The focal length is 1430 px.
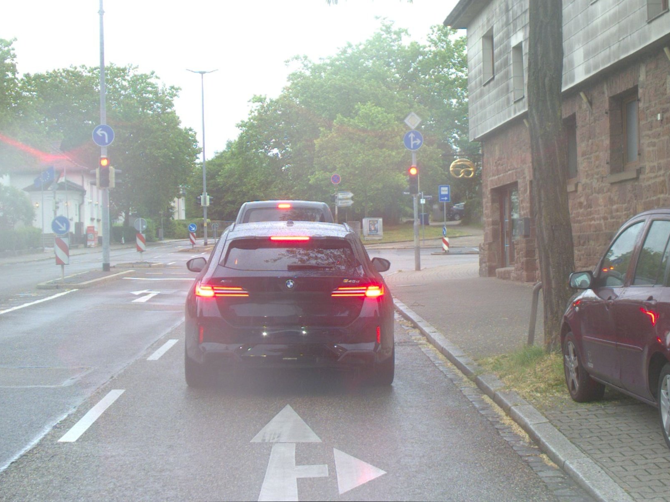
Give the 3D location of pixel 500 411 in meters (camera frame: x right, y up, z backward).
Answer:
(1.31, -1.27, -11.41)

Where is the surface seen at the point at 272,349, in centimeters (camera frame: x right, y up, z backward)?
(-52, -82, -1213)

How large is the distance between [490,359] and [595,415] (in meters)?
4.11

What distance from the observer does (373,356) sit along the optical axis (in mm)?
12185

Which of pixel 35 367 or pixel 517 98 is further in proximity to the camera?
pixel 517 98

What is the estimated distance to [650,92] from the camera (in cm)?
2146

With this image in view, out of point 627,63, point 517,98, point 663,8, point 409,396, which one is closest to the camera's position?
point 409,396

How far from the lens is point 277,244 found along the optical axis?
12193 mm

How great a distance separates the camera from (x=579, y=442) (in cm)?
943

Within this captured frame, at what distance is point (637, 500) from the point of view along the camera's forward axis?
25.9ft

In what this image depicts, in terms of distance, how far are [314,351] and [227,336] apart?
751 millimetres

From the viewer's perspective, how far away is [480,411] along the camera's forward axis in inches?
453

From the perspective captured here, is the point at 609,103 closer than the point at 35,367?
No

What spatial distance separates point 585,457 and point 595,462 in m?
0.11

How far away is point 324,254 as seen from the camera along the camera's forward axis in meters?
12.2

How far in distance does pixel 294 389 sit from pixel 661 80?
393 inches

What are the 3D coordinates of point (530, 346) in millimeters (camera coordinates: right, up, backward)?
(2151, -1044, -15792)

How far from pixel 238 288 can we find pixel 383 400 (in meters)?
1.56

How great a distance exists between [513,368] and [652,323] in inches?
193

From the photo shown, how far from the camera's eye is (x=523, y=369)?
13.2 m

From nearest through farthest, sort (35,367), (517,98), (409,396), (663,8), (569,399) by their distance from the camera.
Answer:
1. (569,399)
2. (409,396)
3. (35,367)
4. (663,8)
5. (517,98)

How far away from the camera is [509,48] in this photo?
30.4 meters

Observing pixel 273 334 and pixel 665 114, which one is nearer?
pixel 273 334
